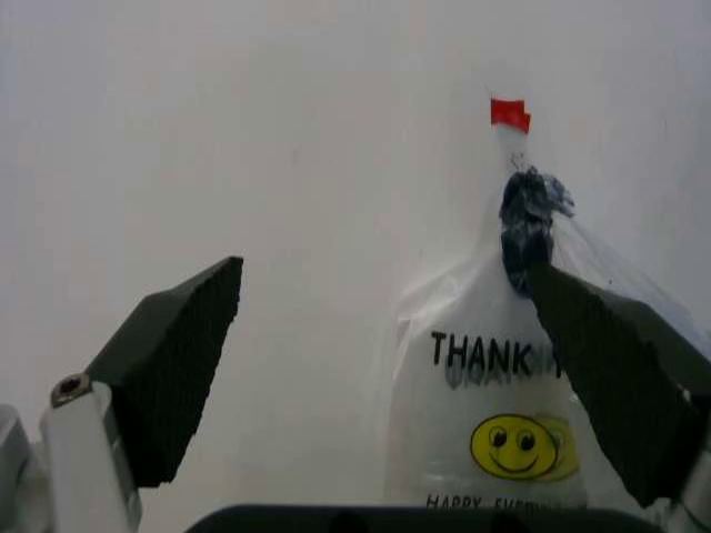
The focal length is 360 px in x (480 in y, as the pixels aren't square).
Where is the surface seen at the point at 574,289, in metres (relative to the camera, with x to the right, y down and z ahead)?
(0.062, 0.004, 0.103)

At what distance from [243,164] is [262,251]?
0.07 metres

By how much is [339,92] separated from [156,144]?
0.20m

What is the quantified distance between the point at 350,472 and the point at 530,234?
30.9 centimetres

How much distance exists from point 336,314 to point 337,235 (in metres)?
0.07

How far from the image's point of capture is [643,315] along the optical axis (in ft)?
0.29

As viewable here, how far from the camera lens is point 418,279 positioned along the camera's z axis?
17.72 inches

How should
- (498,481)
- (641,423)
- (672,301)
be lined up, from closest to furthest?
(641,423)
(498,481)
(672,301)

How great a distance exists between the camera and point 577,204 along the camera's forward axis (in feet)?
1.64

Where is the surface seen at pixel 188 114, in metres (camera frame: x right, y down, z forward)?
(-0.178, -0.124, 0.385)

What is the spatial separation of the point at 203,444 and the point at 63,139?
27.8 centimetres

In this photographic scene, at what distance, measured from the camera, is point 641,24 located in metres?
0.51

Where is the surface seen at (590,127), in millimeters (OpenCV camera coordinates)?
(325, -148, 499)

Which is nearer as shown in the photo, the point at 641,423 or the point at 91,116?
the point at 641,423

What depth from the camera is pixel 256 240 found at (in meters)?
0.41

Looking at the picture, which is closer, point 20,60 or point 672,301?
point 20,60

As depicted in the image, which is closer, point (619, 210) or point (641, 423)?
point (641, 423)

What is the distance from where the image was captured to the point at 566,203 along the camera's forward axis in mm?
492

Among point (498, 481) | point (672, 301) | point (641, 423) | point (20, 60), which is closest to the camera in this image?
point (641, 423)

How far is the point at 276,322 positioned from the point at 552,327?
1.119 feet

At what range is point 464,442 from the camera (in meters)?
0.43

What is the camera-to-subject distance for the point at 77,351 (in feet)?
1.22

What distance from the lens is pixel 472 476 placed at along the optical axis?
432 millimetres
